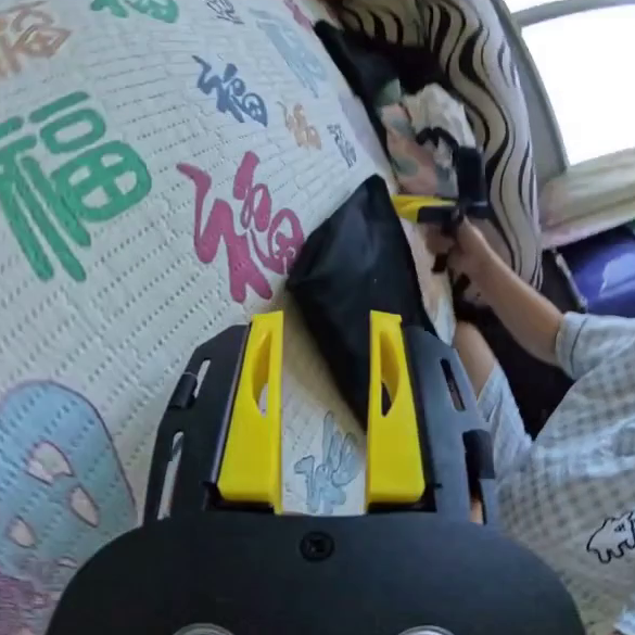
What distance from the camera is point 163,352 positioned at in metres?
0.150

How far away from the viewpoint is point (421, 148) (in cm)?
55.0

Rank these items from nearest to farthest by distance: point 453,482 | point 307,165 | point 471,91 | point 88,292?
point 453,482 → point 88,292 → point 307,165 → point 471,91

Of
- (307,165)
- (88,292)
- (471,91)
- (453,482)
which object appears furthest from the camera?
(471,91)

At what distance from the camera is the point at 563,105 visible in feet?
2.768

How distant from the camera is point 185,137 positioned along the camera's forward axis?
0.178 m

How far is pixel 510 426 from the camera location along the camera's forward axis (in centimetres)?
54.0

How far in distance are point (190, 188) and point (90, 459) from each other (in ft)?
0.542

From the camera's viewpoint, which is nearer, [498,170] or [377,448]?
[377,448]

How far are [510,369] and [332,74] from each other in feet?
2.694

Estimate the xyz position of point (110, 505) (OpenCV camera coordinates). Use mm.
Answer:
(-98, 89, 109)

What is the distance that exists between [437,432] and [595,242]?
126.3 centimetres

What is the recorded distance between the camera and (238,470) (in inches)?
2.60

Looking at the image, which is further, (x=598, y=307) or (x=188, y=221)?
(x=598, y=307)

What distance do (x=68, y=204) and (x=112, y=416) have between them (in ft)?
0.352

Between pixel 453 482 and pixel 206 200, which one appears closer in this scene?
pixel 453 482

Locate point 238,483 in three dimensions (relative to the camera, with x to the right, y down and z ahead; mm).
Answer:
(-18, 38, 63)

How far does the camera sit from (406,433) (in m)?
0.073

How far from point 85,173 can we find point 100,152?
0.017 metres

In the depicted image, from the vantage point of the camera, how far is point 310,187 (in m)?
0.292

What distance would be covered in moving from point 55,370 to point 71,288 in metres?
0.039

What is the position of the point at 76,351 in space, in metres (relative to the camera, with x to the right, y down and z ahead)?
(-0.111, 0.016, 0.115)

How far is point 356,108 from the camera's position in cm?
48.4
